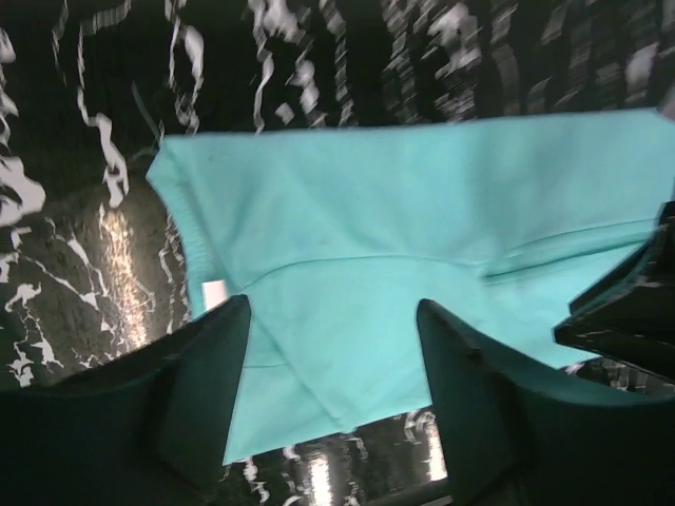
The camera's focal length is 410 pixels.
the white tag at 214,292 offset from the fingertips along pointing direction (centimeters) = 7.6
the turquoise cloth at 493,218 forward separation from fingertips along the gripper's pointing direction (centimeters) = 15.3
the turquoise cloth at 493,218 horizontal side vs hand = right
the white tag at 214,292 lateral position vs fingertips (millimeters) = 81 left
